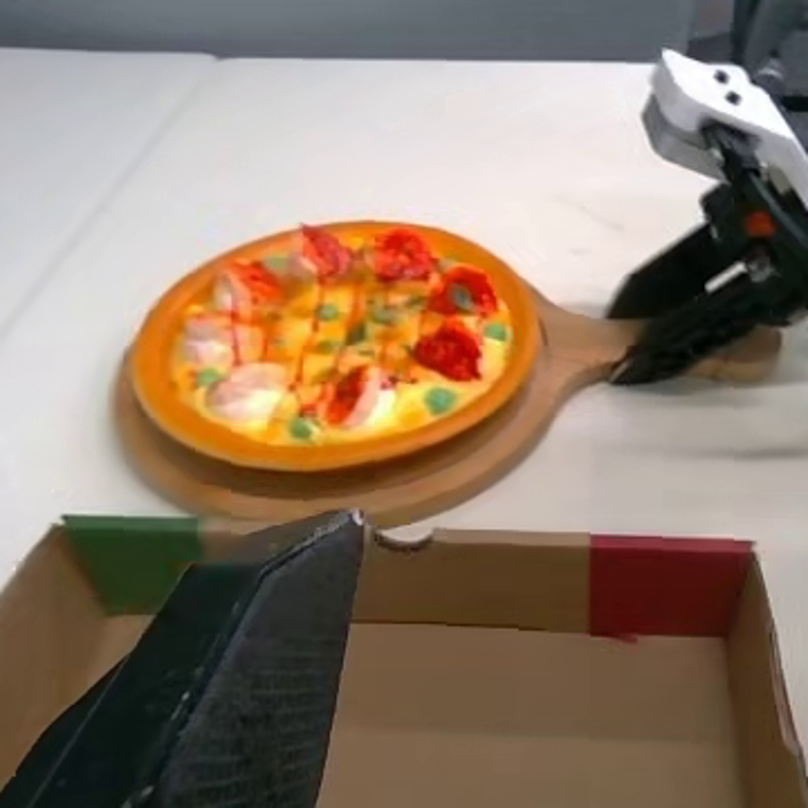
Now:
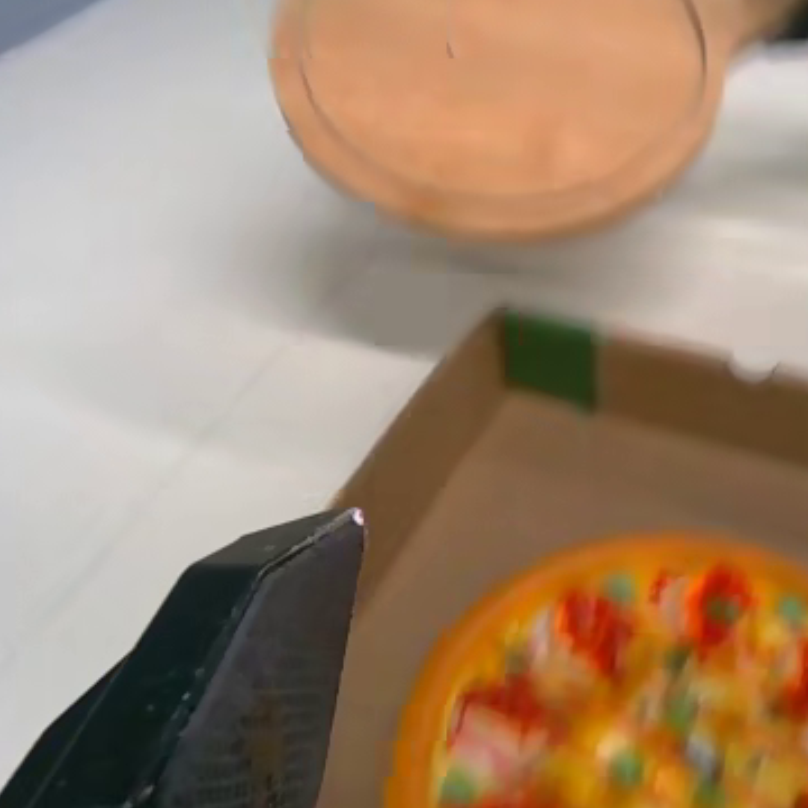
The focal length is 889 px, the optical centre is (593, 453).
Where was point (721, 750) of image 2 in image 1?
out of view
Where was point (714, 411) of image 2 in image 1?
[373, 591]
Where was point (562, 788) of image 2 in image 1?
out of view
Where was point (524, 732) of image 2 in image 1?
out of view
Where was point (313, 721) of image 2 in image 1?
on the gripper
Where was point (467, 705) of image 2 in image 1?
out of view
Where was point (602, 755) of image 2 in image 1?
out of view
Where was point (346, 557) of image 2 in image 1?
on the gripper
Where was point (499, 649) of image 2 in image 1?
out of view
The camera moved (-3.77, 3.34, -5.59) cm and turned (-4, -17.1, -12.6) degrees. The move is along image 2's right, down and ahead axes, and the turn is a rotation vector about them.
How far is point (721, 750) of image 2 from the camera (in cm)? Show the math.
In image 1: out of view, so can't triangulate
Depth by eye ≈ 26.1 cm
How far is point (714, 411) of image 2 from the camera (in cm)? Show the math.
In image 1: (373, 591)
Lens distortion: small
With the camera's turn undone = (373, 591) rotated by (4, 17.1, 12.6) degrees = (624, 504)
Disparity in y = 504 − 411 = 93 px
Pixels from centre = 504 − 453 = 51 px
Depth = (focal length × move down − pixels from centre × move ahead) / disparity = (889 × 3.34 − 51 × (-5.59)) / 93 = (2969.26 − (-285.09)) / 93 = 3254.35 / 93 = 35.0 cm
